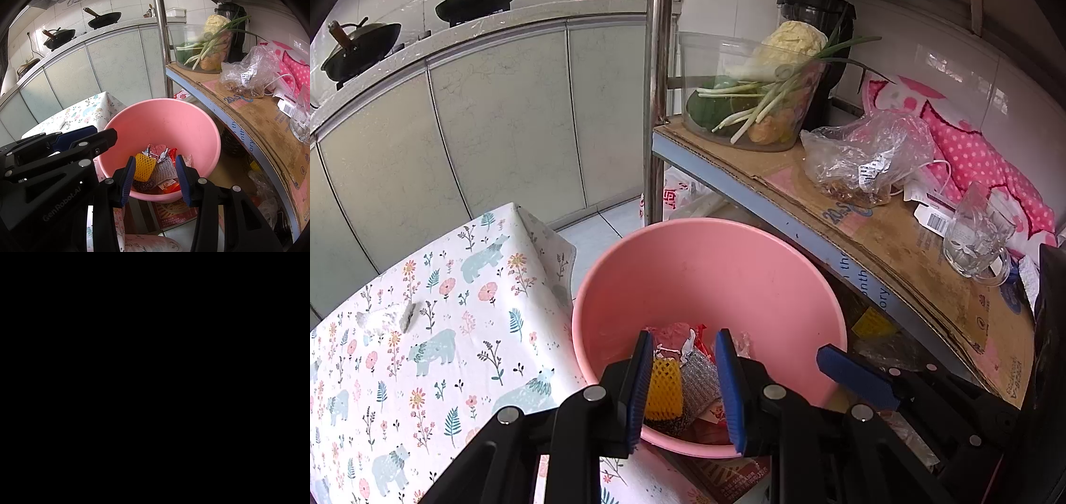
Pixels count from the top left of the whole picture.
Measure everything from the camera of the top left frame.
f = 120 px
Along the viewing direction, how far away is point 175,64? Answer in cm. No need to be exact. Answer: 39 centimeters from the camera.
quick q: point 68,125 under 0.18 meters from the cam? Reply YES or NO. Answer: NO
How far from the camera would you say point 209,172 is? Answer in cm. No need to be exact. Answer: It's roughly 14 centimeters from the lens.
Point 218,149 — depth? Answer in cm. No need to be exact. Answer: Depth: 17 centimeters.
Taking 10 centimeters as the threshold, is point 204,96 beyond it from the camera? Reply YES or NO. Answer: YES
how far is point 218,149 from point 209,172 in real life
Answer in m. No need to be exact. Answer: ~0.04 meters
